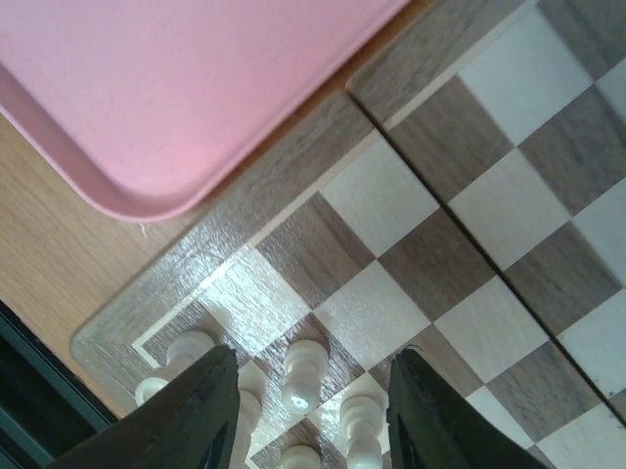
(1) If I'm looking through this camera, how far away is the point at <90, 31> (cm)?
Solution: 14.9 centimetres
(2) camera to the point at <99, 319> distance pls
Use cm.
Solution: 14.4 centimetres
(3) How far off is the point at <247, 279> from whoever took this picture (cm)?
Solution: 13.7 centimetres
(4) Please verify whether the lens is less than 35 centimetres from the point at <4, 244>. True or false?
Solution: True
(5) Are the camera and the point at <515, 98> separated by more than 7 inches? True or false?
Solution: False
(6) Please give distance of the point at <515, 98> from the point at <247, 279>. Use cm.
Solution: 10.8 centimetres
